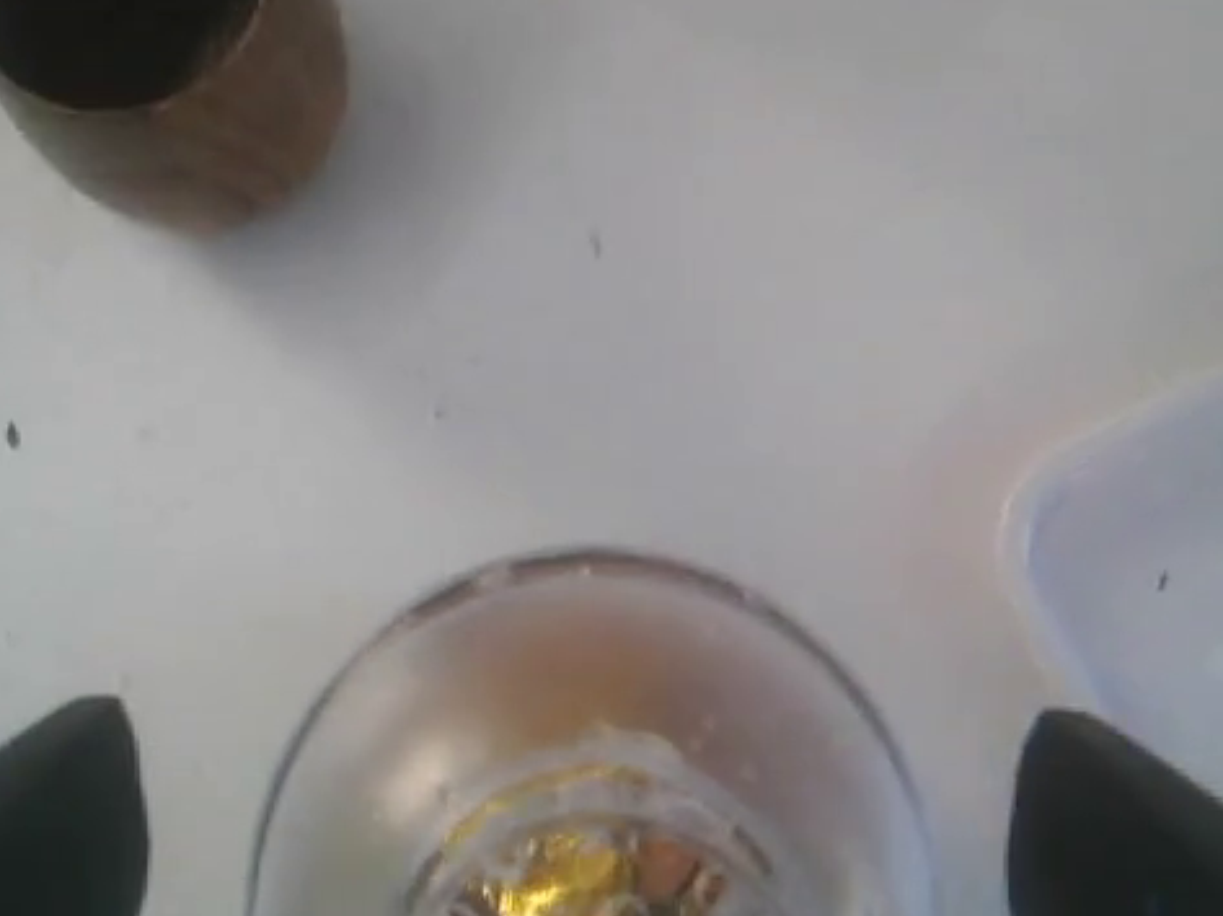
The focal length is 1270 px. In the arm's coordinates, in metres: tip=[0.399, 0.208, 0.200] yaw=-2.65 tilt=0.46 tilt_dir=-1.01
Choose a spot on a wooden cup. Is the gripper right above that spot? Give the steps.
Wooden cup: pixel (140, 16)
Where the gripper would land: (584, 712)
Gap right in the picture ~ -0.100 m
Gap up in the picture ~ 0.154 m
Picture right, in the arm's axes = (cos(yaw), sin(yaw)) = (cos(-2.65), sin(-2.65)) = (-0.882, -0.472)
Picture up, in the arm's axes = (-sin(yaw), cos(yaw)) = (0.472, -0.882)
Move = gap right * picture right + gap up * picture up = -0.100 * (-0.882, -0.472) + 0.154 * (0.472, -0.882) = (0.161, -0.089) m
Goal = tip + move = (0.399, 0.208) + (0.161, -0.089) = (0.560, 0.119) m
Length of the move = sqrt(0.161**2 + (-0.089)**2) = 0.184 m
Lined up (within 0.02 m)? 0.184 >= 0.02, so no
